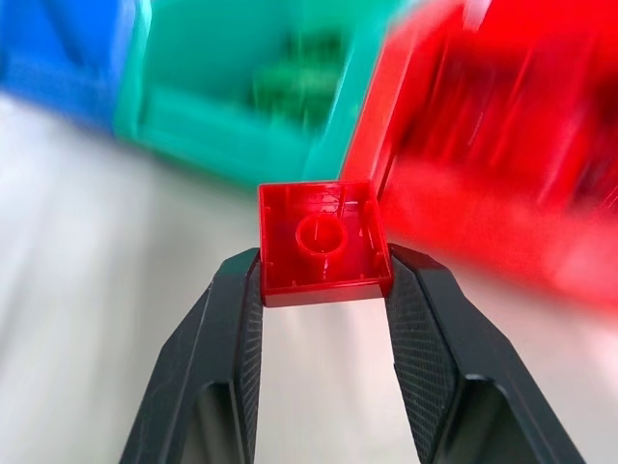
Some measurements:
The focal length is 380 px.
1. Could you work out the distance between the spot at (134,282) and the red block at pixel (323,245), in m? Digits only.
0.115
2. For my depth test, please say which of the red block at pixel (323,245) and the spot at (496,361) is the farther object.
red block at pixel (323,245)
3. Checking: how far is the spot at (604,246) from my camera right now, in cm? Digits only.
12.3
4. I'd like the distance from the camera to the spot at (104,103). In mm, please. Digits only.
180
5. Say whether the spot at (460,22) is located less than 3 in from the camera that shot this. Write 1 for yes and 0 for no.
0
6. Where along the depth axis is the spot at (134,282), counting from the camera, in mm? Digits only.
175
